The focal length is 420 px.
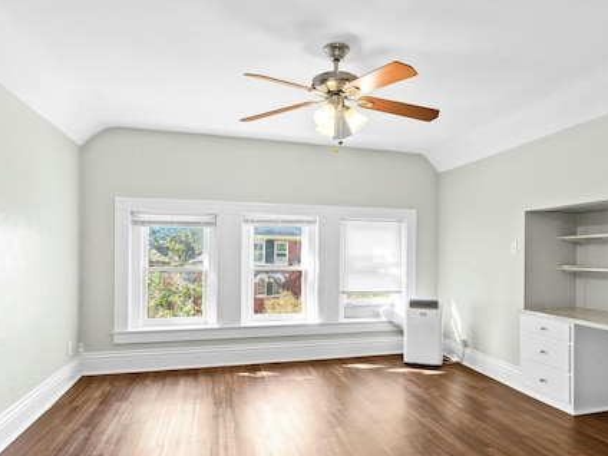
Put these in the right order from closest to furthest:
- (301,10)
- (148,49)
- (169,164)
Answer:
(301,10), (148,49), (169,164)

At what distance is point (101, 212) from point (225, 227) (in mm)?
1274

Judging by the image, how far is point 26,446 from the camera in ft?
9.29

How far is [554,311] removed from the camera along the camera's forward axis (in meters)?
3.64

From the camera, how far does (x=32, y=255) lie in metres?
3.40

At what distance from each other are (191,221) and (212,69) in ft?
6.74

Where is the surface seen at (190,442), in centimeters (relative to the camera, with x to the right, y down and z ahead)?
(-77, 147, 282)

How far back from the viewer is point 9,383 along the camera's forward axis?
2976 mm

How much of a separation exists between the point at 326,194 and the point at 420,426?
293 centimetres

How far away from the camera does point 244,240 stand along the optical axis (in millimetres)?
4957

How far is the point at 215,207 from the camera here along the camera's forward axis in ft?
15.8

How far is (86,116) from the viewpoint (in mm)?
4151

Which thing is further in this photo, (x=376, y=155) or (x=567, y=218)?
(x=376, y=155)

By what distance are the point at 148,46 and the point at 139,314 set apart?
2.90m

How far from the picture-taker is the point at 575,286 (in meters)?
4.01

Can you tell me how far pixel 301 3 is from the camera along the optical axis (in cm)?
234

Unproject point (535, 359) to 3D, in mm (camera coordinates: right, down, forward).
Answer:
(2109, 1194, 3542)

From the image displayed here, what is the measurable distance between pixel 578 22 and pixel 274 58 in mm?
1873

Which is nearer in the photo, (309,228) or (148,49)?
(148,49)

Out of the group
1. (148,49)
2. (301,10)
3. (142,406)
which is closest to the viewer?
(301,10)

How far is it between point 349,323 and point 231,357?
1.46 metres

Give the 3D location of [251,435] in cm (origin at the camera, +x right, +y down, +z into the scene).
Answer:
(-37, 148, 291)

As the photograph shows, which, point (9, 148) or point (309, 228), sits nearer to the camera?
point (9, 148)
